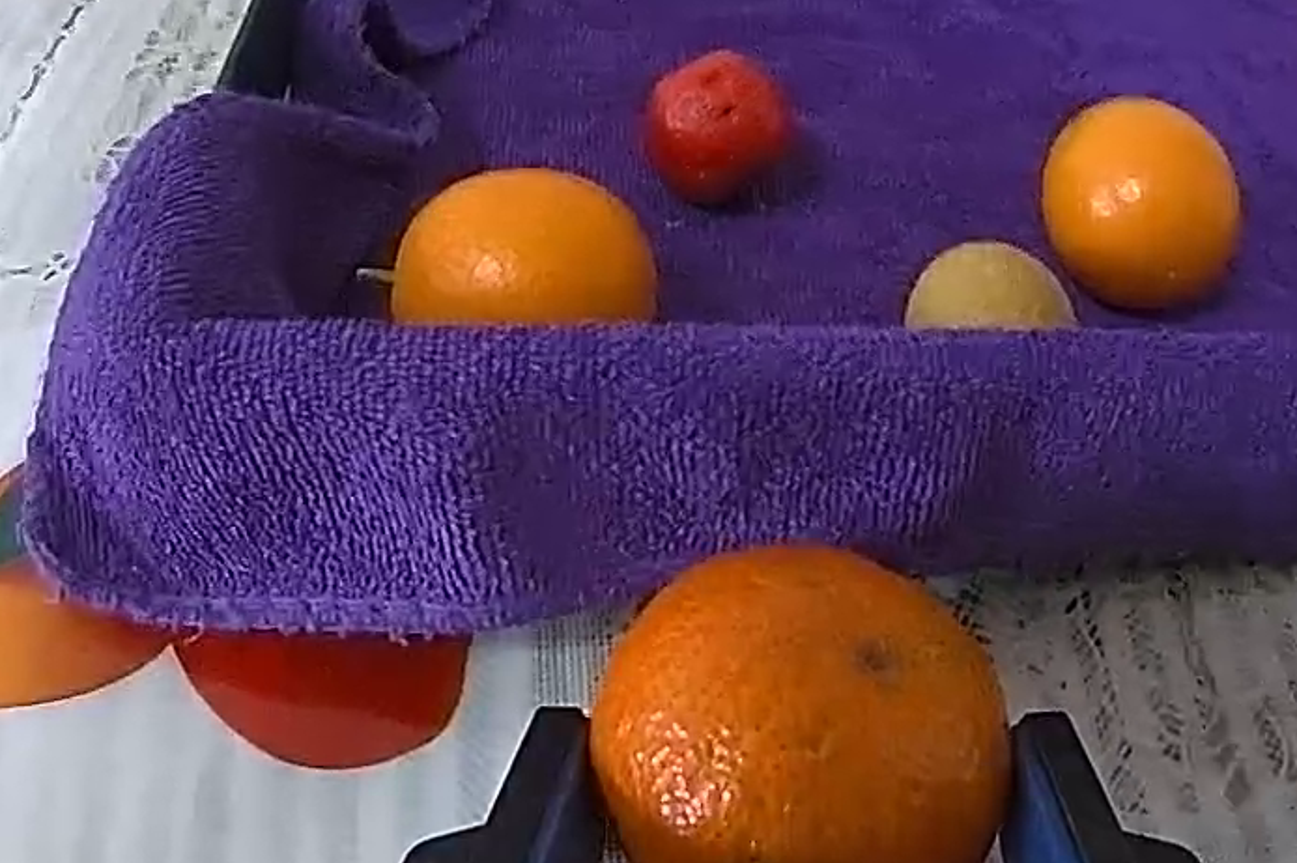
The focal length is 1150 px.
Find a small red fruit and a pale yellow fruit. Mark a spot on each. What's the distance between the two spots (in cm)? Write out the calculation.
Small red fruit: at (716, 126), depth ~ 17.1 cm
Pale yellow fruit: at (987, 288), depth ~ 15.2 cm
Difference across the image ~ 4.7 cm
Depth difference = 17.1 - 15.2 = 1.9 cm
Total distance = sqrt(difference across the image**2 + depth difference**2) = sqrt(4.7**2 + 1.9**2) = 5.1 cm
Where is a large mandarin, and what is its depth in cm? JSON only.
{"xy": [800, 742], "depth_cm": 9.8}
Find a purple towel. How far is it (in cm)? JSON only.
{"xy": [819, 443], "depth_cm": 12.4}
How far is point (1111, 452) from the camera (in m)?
0.133
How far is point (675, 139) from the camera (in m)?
0.172
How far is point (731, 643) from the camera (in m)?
0.104
